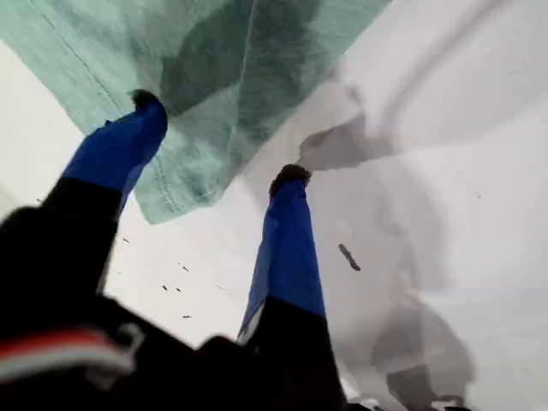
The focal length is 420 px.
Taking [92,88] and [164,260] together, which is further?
[164,260]

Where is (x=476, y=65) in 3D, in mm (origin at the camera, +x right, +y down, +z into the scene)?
(56, -38, 115)

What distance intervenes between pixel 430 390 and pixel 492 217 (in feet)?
0.426

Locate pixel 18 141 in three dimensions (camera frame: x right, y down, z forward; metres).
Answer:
(-0.119, -0.030, 0.200)

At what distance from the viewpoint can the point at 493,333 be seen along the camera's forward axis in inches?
7.17

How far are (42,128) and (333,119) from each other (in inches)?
5.20

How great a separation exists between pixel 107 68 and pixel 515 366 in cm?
21.3

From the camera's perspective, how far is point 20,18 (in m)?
0.151

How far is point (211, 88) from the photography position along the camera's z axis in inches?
5.71

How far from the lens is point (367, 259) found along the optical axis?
0.178 metres

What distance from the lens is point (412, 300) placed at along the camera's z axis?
18.6 cm

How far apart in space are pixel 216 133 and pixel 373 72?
61 millimetres

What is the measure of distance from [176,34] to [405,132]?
8.0 cm

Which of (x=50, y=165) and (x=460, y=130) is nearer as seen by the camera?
(x=460, y=130)

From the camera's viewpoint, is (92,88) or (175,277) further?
(175,277)

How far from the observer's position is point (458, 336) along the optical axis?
0.191 meters

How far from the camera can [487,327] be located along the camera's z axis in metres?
0.181

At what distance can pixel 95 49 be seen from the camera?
0.495 ft

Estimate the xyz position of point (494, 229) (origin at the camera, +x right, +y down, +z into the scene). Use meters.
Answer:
(0.077, 0.008, 0.147)

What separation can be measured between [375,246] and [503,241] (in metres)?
0.045

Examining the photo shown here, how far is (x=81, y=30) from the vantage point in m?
0.147
